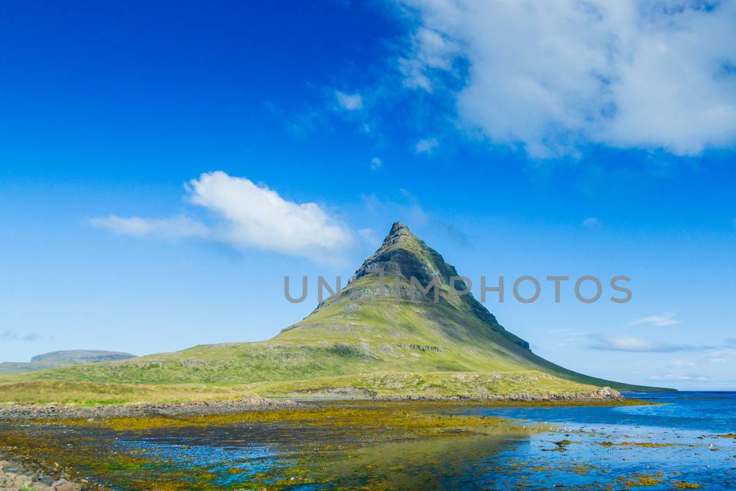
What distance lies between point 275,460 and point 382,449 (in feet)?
31.7

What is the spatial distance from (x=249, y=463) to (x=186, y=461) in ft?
17.1

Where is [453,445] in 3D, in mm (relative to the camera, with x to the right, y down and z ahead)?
(8398, 19565, 52637)

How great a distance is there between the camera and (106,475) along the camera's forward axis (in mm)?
37366

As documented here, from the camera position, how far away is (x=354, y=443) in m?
54.5

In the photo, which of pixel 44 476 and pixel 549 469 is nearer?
pixel 44 476

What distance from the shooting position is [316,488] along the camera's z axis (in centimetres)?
3232

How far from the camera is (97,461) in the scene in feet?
143

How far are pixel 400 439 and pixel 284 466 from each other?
19431 mm

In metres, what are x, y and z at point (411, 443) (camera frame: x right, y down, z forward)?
(4.45, 19.73, 54.28)

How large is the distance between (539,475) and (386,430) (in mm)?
32644

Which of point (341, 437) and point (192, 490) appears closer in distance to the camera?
point (192, 490)

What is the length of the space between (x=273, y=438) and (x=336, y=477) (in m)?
27.6

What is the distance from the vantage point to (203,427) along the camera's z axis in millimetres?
75979

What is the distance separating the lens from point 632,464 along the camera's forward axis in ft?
131

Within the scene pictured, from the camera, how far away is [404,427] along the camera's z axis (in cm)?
7086

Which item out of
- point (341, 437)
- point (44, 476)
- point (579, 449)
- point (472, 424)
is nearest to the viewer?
point (44, 476)

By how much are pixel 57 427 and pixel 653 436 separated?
239 feet

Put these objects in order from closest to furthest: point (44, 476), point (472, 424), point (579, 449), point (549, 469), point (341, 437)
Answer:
point (44, 476)
point (549, 469)
point (579, 449)
point (341, 437)
point (472, 424)

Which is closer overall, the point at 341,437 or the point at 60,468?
the point at 60,468

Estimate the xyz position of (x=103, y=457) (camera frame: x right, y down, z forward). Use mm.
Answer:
(-19861, 16675, 46117)

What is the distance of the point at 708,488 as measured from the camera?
29862 millimetres

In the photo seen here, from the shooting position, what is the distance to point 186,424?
81367mm
